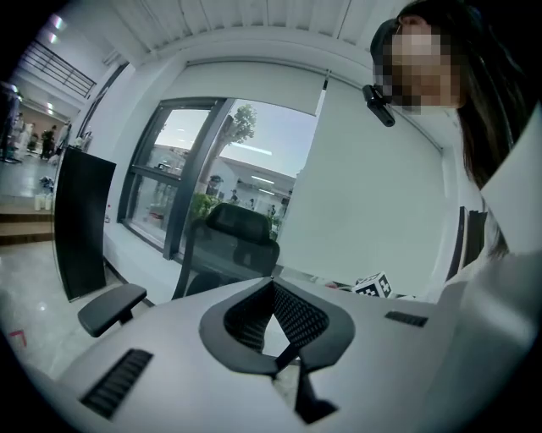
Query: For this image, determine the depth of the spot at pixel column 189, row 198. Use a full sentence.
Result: The estimated depth of the spot at pixel column 189, row 198 from the camera is 993 mm.
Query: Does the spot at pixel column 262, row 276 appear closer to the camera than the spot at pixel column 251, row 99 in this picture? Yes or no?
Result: Yes.
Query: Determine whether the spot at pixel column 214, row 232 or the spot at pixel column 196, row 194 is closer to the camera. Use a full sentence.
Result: When the spot at pixel column 214, row 232 and the spot at pixel column 196, row 194 are compared by distance to the camera, the closer is the spot at pixel column 214, row 232.
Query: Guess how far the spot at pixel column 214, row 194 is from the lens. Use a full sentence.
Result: Measured from the camera, the spot at pixel column 214, row 194 is 980 mm away.
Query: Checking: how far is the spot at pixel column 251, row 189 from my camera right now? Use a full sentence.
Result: The z-distance from the camera to the spot at pixel column 251, row 189 is 950 mm.
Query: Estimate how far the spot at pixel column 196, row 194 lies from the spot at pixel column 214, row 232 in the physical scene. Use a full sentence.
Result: The Euclidean distance from the spot at pixel column 214, row 232 to the spot at pixel column 196, row 194 measures 521 mm.
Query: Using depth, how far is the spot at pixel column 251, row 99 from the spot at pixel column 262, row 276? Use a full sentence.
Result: As the crow flies, the spot at pixel column 251, row 99 to the spot at pixel column 262, row 276 is 1340 mm.
